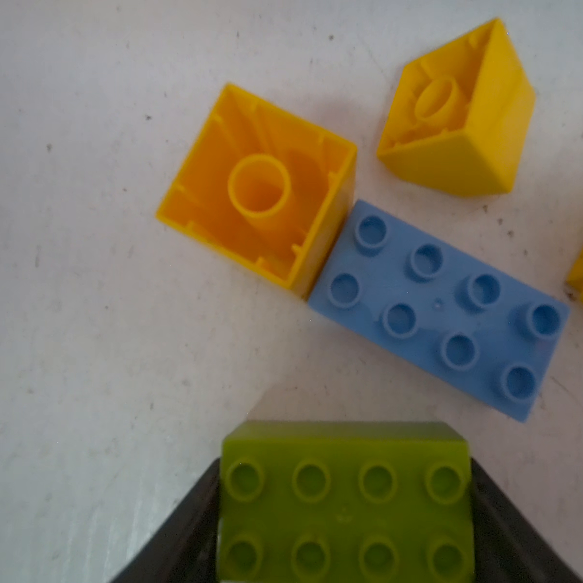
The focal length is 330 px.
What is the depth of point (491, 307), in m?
0.083
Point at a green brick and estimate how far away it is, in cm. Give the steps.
Position in the image: (344, 501)
Edge pixels: (220, 502), (469, 502)
Size in the image = 469 - 220 = 249 px
Actual size ≈ 6.0 cm
Distance = focal length · actual size / size in the image = 330 · 6.0 / 249 = 8.0 cm
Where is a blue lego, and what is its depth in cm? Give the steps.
Position in the image: (402, 288)
Edge pixels: (414, 363), (469, 255)
Size in the image = √((469 - 414)² + (363 - 255)²) = 121 px
Actual size ≈ 3.1 cm
Distance = focal length · actual size / size in the image = 330 · 3.1 / 121 = 8.5 cm
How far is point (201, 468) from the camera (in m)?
0.102
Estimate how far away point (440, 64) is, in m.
0.098
